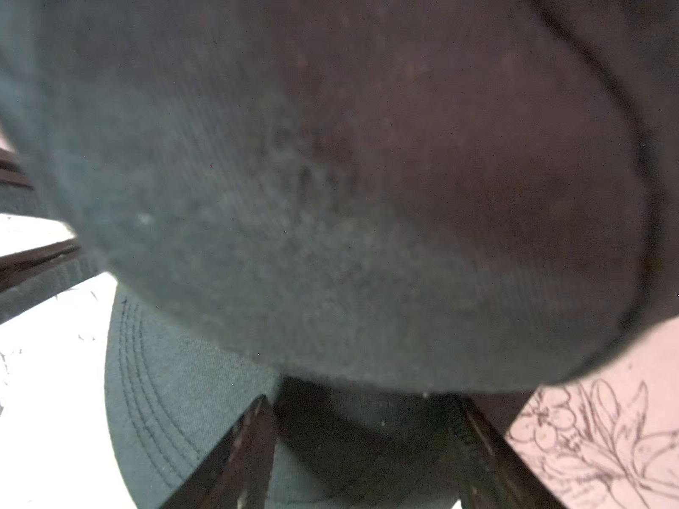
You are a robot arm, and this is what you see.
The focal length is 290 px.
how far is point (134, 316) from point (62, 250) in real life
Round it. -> 0.04 metres.
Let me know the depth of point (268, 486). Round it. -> 0.10 metres.
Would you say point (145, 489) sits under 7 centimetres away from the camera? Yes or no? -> No.
